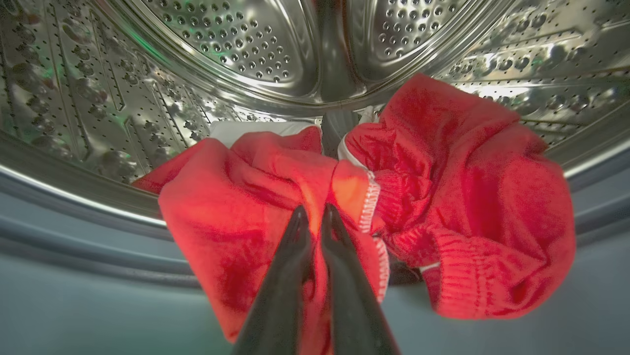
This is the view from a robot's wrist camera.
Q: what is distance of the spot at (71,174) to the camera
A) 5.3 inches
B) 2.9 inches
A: A) 5.3 inches
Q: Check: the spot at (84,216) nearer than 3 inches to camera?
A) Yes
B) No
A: B) No
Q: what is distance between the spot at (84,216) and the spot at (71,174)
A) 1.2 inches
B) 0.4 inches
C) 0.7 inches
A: A) 1.2 inches
